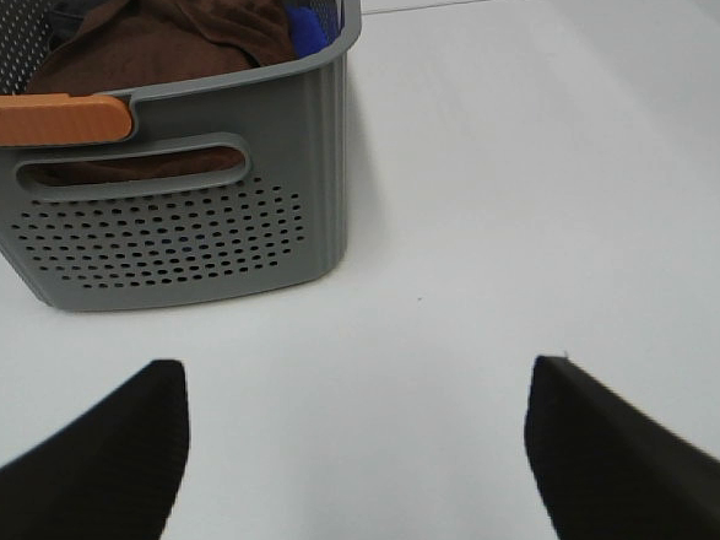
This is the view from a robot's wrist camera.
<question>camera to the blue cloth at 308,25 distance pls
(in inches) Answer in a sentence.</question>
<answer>The camera depth at the blue cloth at 308,25 is 21.4 inches.</answer>
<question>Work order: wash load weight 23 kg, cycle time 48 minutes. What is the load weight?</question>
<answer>The load weight is 23 kg.</answer>
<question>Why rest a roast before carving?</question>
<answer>Resting lets the meat hold on to more of its juices when it's cut.</answer>
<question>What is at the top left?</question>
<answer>It's a grey plastic basket with cloth in it.</answer>
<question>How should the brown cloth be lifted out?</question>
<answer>Pinch a fold and lift gently.</answer>
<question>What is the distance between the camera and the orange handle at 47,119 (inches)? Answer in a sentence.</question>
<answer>The z-distance from the camera to the orange handle at 47,119 is 11.0 inches.</answer>
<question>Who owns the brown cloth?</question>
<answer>I can't tell from the photo who owns it.</answer>
